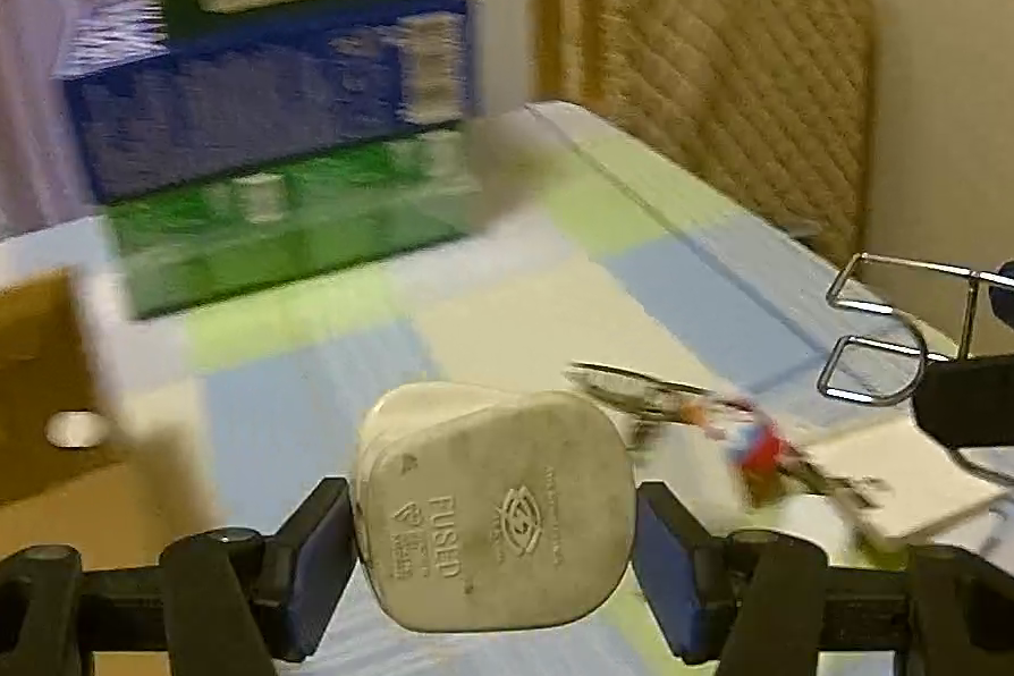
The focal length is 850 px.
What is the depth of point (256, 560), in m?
0.105
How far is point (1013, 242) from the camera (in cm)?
91.8
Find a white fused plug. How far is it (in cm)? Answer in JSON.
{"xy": [496, 509], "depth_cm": 13.7}
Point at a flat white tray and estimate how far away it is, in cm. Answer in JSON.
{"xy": [915, 481], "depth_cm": 38.9}
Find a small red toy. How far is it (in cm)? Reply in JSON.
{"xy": [757, 453], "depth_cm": 39.4}
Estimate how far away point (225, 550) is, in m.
0.099
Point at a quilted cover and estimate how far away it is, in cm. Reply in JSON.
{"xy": [734, 49], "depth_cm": 87.7}
